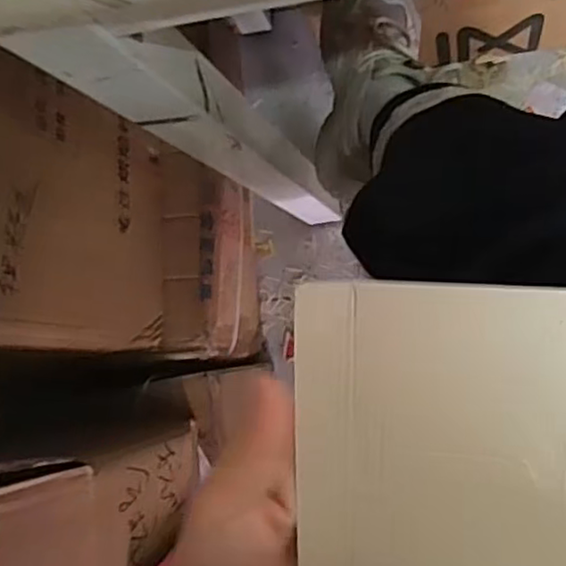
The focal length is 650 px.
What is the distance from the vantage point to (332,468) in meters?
0.232

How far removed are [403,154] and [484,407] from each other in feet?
1.114

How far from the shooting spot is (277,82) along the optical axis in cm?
103.1

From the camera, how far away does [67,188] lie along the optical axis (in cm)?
57.8

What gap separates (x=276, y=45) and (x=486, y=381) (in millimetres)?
891

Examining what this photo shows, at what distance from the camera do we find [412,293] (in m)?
0.215

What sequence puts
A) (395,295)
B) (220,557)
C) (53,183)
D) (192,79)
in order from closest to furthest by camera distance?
(395,295) < (220,557) < (192,79) < (53,183)

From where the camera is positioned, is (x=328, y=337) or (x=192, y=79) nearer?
(x=328, y=337)

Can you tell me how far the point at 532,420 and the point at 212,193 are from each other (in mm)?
579

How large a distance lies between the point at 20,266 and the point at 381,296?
0.371 metres

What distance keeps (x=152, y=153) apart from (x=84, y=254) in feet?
0.642

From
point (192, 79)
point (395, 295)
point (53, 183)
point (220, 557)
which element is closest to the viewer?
point (395, 295)

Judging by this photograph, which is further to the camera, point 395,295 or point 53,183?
point 53,183

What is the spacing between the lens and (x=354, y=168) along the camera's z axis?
0.630 meters

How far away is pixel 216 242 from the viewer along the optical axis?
76.4 centimetres

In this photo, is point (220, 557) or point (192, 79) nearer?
point (220, 557)

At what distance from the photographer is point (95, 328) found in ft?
2.013

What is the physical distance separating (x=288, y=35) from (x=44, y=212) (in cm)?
59.1

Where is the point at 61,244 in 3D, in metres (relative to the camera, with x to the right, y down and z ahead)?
(-0.179, -0.033, 0.565)

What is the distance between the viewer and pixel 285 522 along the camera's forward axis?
0.240m

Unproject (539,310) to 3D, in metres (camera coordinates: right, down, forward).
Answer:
(0.085, 0.009, 0.205)

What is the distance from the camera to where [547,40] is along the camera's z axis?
35.12 inches

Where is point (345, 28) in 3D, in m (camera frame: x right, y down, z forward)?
(0.065, -0.253, 0.639)
